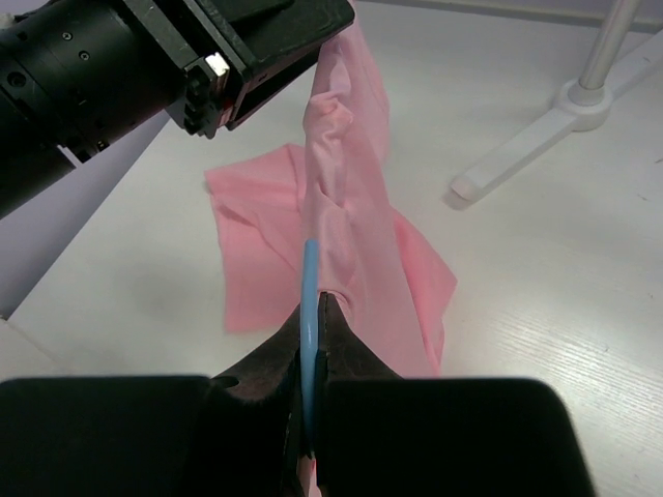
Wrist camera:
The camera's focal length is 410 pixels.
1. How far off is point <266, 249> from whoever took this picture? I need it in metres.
approximately 0.490 metres
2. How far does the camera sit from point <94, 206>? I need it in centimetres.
approximately 61.3 centimetres
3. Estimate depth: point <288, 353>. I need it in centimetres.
approximately 9.2 centimetres
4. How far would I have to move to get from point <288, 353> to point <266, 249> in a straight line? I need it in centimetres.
approximately 40.4 centimetres
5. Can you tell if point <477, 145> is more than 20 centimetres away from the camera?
yes
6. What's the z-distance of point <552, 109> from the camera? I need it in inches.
approximately 18.3 inches
